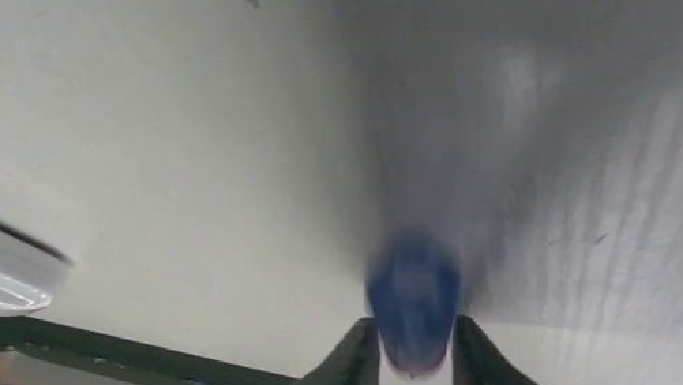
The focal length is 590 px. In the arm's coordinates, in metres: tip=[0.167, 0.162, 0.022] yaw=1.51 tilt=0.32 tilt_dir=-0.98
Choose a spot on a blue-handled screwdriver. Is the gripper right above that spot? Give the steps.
Blue-handled screwdriver: at (415, 294)
Spot straight below the gripper: (416, 325)
Error right in the picture ≈ -0.002 m
Error up in the picture ≈ 0.011 m
Picture right, in the arm's axes = (cos(yaw), sin(yaw)) = (cos(1.51), sin(1.51)) = (0.061, 0.998)
Picture up, in the arm's axes = (-sin(yaw), cos(yaw)) = (-0.998, 0.061)
Move = error right × picture right + error up × picture up = -0.002 × (0.061, 0.998) + 0.011 × (-0.998, 0.061) = (-0.011, -0.001) m
Goal = tip + move = (0.167, 0.162) + (-0.011, -0.001) = (0.156, 0.161) m
Length of the move = √((-0.011)² + (-0.001)²) = 0.011 m
Lined up (within 0.02 m)? 0.011 < 0.02, so yes
